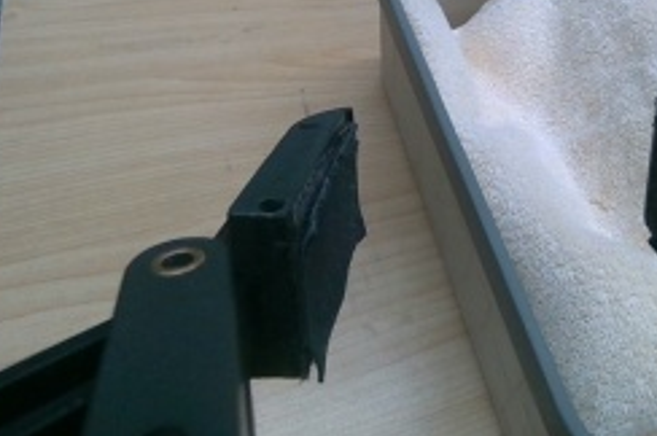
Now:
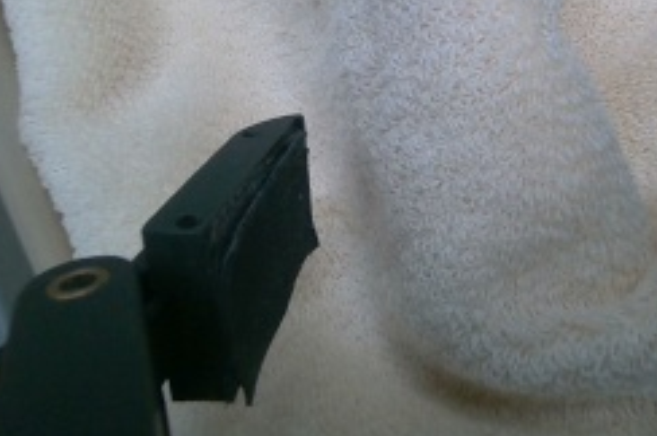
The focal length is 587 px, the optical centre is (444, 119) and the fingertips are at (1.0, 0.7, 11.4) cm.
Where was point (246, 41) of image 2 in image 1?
[529, 123]
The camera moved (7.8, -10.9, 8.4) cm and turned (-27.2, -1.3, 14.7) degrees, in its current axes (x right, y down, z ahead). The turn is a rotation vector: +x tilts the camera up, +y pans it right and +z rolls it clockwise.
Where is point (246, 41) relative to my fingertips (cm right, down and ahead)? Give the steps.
Match in image 1: (529, 123)
Lens distortion: small
Without the rotation = (529, 123) rotated by (27.2, 1.3, -14.7) degrees = (513, -203)
Shift in x = 513 − 246 = 267 px
Pixels from centre = 513 − 444 = 69 px
Depth = (focal length × move right − pixels from centre × move ahead) / shift = (587 × 7.8 − 69 × 8.4) / 267 = (4578.6 − 579.6) / 267 = 3999 / 267 = 15.0 cm
Right of the camera = (x − centre x) × depth / focal length = (246 − 444) × 15.0 / 587 = -5.1 cm
Down from the camera = (y − centre y) × depth / focal length = (41 − 119) × 15.0 / 587 = -2.0 cm
Offset = (right, down, depth) − fingertips = (-5.1, -2.0, 15.0) − (1.0, 0.7, 11.4) = (-6.1, -2.7, 3.6) cm
Would closing now pinch that exact spot? no
